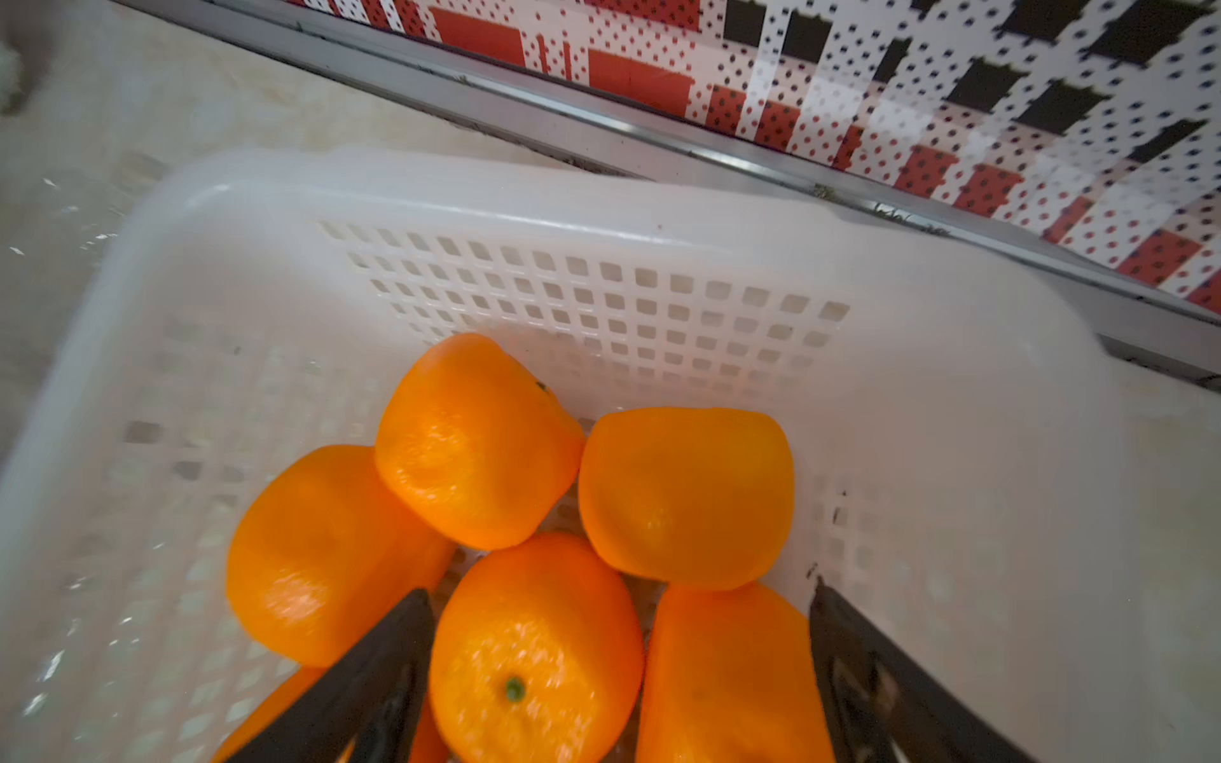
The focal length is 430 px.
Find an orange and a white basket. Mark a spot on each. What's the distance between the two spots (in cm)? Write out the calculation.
Orange: pixel (481, 443), depth: about 13.2 cm
White basket: pixel (290, 271), depth: about 16.3 cm
Difference in the image plane: about 10.0 cm
Depth difference = 16.3 - 13.2 = 3.1 cm
Distance = sqrt(difference in the image plane^2 + depth difference^2) = sqrt(10.0^2 + 3.1^2) = 10.5 cm
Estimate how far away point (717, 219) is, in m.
0.114
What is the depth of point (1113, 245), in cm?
20.6
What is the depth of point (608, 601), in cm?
14.4
